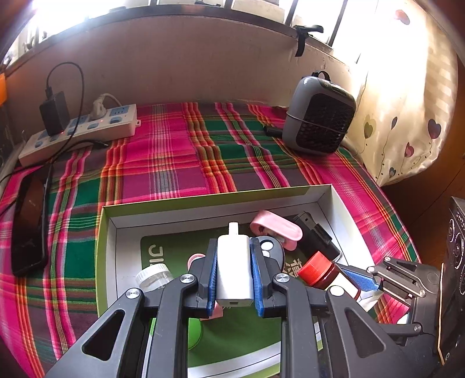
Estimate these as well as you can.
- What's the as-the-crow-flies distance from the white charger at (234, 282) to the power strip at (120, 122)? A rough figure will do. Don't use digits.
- Twenty-six centimetres
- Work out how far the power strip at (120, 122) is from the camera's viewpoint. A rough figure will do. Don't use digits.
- Twenty-one centimetres
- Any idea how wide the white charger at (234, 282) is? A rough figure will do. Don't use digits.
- Two centimetres
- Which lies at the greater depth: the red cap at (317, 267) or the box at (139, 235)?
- The box
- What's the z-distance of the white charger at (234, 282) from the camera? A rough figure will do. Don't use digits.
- Nine centimetres
